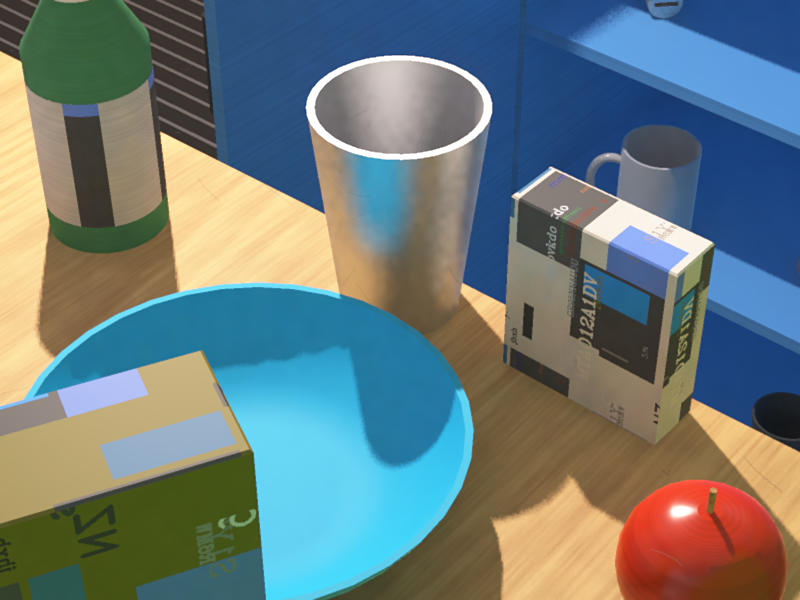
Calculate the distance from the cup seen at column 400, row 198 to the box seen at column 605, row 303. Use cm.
They're about 9.1 cm apart.
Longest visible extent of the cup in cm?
Around 10.5 cm long.
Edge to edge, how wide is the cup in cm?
Something like 6.5 cm.
